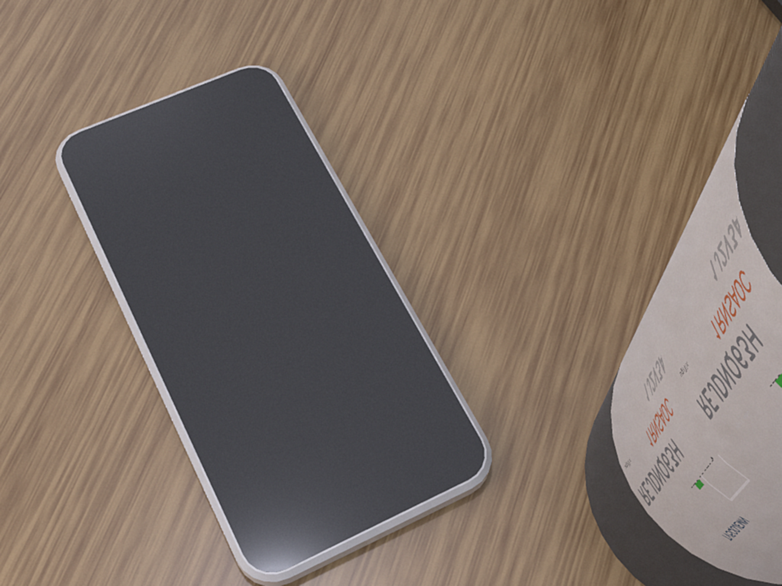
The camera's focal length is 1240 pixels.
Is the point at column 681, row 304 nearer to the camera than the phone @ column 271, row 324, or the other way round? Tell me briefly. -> Looks like the point at column 681, row 304.
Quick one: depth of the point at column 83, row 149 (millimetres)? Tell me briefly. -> Roughly 367 millimetres from the viewpoint.
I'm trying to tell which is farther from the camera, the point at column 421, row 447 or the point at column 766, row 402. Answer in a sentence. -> That's the point at column 421, row 447.
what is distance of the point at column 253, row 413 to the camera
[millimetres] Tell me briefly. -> Roughly 331 millimetres.
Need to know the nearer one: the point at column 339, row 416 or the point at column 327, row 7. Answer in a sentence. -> The closer one is the point at column 339, row 416.
